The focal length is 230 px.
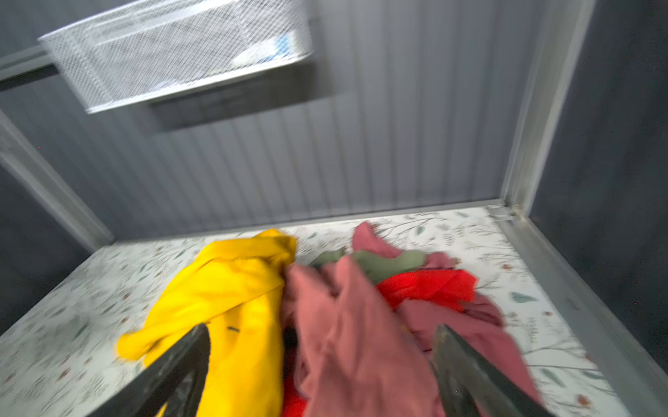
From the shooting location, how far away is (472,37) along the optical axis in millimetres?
388

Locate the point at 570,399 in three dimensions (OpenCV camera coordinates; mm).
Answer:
(276, 204, 260)

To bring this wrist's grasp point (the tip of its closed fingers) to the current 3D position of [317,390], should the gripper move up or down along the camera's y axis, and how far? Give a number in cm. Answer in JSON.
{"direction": "down", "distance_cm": 12.3}

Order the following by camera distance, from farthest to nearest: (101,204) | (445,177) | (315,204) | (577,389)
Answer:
(101,204) → (315,204) → (445,177) → (577,389)

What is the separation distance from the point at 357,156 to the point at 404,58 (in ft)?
0.642

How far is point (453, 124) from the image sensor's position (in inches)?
18.44

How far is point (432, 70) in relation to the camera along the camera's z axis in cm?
42.1

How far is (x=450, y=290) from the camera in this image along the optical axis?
0.327 metres

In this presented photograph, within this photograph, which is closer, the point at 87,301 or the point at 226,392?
the point at 226,392

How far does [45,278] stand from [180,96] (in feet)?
2.094

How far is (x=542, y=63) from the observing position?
389mm

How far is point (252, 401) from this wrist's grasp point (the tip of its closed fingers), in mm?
169

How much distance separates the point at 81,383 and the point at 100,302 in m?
0.192

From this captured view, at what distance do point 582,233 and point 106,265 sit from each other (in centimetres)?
107.2

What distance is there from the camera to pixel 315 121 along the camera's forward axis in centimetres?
49.9

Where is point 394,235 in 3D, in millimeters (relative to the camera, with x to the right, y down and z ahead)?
(156, 66, 506)

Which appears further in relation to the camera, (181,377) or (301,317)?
(301,317)

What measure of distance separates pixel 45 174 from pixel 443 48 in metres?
1.030

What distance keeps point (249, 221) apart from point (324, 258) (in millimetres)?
313

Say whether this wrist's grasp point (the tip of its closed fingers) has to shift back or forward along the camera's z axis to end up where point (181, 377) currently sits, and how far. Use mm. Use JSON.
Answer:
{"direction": "back", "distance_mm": 21}

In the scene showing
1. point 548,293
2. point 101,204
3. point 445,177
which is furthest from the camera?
point 101,204

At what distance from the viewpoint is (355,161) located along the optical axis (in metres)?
0.541

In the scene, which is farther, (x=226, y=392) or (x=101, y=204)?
(x=101, y=204)

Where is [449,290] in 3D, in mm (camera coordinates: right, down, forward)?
(177, 115, 327)

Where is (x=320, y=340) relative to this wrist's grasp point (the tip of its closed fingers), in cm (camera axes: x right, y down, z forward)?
(-0.1, 9.0, 16.2)

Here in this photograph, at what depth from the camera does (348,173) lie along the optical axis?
560 millimetres

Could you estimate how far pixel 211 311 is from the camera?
0.758ft
